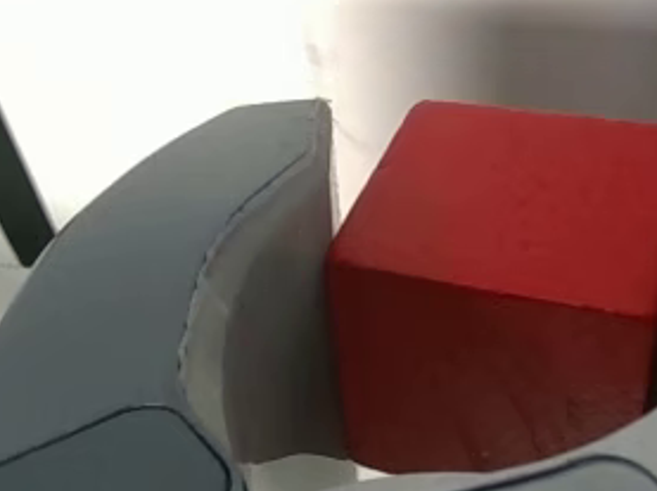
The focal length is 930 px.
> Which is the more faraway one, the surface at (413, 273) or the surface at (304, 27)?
The surface at (304, 27)
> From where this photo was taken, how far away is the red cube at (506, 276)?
0.103 m
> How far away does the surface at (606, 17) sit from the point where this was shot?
0.185 m
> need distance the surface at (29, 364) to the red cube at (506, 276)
0.051 m
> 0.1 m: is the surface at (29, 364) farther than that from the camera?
No
